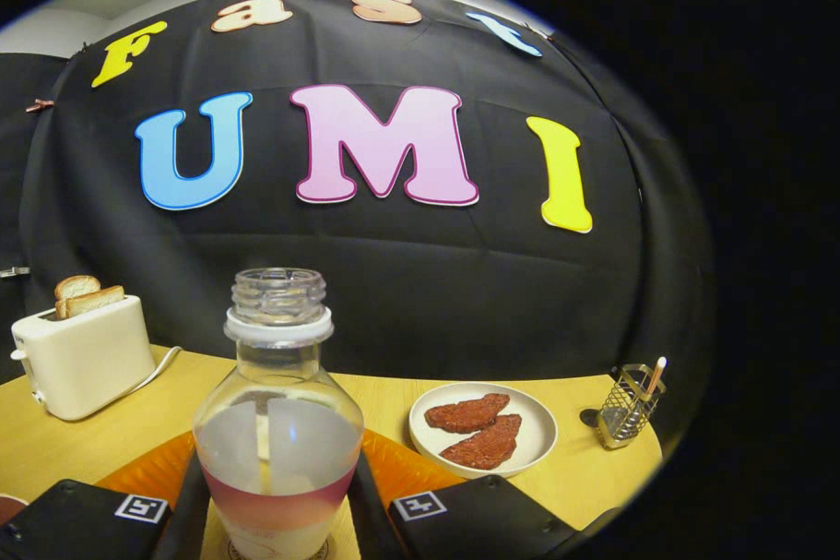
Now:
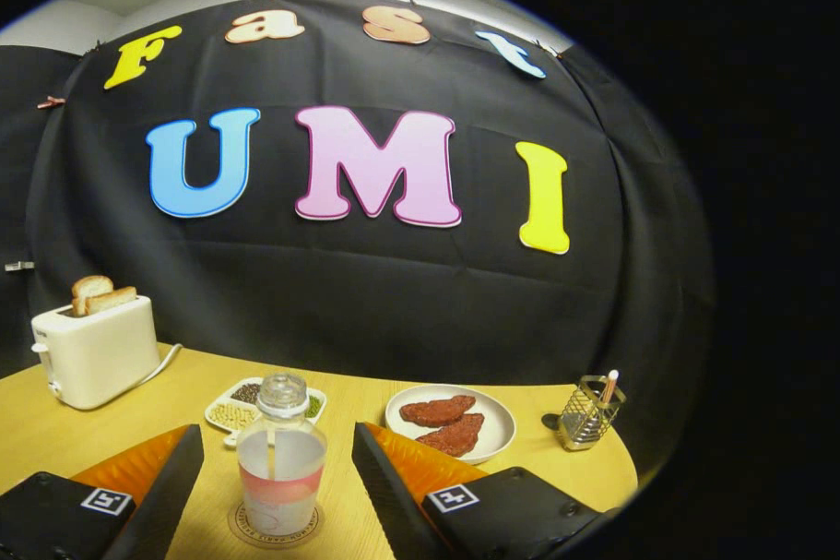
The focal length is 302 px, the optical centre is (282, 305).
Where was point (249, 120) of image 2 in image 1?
[241, 104]
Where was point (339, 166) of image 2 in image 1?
[341, 145]
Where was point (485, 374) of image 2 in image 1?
[511, 368]
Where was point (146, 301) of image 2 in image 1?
[135, 300]
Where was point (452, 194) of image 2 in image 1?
[466, 170]
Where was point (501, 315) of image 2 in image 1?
[526, 302]
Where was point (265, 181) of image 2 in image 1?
[261, 166]
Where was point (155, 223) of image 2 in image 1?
[148, 218]
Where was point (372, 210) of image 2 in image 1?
[382, 190]
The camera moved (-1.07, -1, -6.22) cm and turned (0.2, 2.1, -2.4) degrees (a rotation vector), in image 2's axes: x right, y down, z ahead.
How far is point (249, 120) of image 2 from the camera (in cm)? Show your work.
Same point in image 1: (241, 104)
Lens distortion: too large to triangulate
Depth ≈ 57.1 cm
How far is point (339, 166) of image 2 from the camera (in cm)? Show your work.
Same point in image 1: (341, 145)
Lens distortion: too large to triangulate
Depth ≈ 55.2 cm
